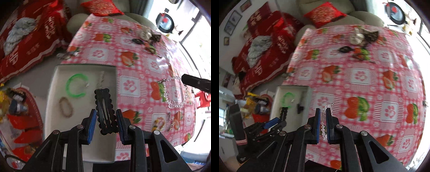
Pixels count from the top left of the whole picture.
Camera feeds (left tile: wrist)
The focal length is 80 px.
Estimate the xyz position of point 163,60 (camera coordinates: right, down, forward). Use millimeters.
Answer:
(305, -157, 331)

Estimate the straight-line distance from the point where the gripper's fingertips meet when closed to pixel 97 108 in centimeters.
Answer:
1.5

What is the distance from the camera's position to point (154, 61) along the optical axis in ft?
1.046

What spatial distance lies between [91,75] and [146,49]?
31.0 centimetres

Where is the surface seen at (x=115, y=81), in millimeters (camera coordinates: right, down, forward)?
(29, -30, 261)

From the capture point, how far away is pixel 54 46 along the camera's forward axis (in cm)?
72.4

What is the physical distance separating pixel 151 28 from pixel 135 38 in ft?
1.948

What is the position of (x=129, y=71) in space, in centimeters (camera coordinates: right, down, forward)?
(8.6, -6.8, 28.5)

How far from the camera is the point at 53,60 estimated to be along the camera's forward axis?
88.8cm

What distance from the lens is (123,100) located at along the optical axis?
9.87 inches

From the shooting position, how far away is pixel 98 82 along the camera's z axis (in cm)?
25.7

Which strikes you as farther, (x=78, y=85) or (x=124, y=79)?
(x=124, y=79)

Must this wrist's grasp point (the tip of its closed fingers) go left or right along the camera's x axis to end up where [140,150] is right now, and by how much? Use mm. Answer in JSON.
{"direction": "right", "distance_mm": 27}

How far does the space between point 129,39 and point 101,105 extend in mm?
382

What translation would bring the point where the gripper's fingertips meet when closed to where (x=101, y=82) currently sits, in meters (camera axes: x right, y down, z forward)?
(-0.015, -0.060, 0.126)

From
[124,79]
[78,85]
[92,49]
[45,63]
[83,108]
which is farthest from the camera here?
[45,63]

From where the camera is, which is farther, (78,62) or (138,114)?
(78,62)

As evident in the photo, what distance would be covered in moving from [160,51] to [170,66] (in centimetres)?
10.2

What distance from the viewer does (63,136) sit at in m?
0.064

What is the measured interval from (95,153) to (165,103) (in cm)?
30.7

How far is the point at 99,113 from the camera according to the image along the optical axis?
0.412 ft

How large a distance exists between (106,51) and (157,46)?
323 mm

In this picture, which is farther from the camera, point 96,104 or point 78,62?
point 78,62

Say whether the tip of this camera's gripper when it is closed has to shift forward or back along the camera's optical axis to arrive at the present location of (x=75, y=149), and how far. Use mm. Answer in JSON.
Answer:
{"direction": "back", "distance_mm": 82}

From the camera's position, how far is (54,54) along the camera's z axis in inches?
35.88

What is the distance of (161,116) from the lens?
0.795 feet

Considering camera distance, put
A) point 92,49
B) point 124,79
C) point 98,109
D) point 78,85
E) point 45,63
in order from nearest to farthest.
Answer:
point 98,109 < point 78,85 < point 124,79 < point 92,49 < point 45,63
